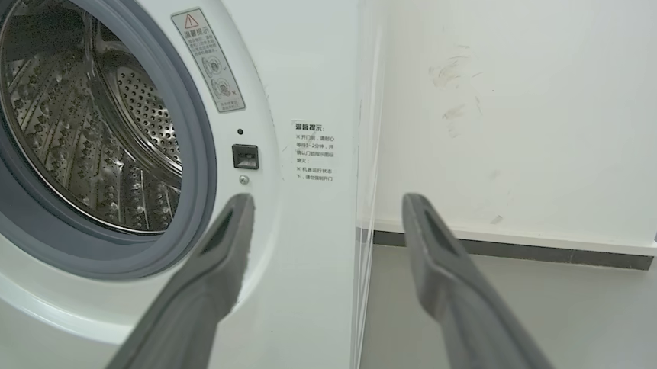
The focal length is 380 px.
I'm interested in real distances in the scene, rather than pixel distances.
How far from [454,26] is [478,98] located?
0.537 feet

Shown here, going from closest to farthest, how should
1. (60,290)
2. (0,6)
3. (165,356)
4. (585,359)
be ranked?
(165,356) < (0,6) < (60,290) < (585,359)

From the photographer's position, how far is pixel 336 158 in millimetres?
293

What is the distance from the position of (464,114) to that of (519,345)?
0.849 metres

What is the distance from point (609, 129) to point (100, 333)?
99.5 centimetres

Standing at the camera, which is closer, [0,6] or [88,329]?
[0,6]

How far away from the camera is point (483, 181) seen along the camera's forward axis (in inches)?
35.73

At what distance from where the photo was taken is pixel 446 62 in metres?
0.812

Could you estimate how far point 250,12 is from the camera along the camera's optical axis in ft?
0.840

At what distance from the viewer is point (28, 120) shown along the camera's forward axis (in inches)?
23.81

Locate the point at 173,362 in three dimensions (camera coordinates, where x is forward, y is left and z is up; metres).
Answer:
(0.064, 0.027, -0.031)

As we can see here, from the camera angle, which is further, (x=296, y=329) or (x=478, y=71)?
(x=478, y=71)

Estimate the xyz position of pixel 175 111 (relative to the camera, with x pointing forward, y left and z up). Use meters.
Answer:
(0.317, 0.130, 0.062)

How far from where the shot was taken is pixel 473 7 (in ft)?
2.475

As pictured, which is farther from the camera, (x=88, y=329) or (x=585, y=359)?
(x=585, y=359)

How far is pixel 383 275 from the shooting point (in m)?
0.926

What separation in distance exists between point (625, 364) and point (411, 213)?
85.6 centimetres

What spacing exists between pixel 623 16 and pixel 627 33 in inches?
1.34

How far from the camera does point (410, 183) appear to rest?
3.116 feet

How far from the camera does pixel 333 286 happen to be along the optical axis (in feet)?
1.151

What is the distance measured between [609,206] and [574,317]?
27.5 cm

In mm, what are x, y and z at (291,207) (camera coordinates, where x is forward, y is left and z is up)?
(320, 32, -19)

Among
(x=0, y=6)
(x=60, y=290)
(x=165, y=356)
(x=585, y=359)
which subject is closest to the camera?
(x=165, y=356)
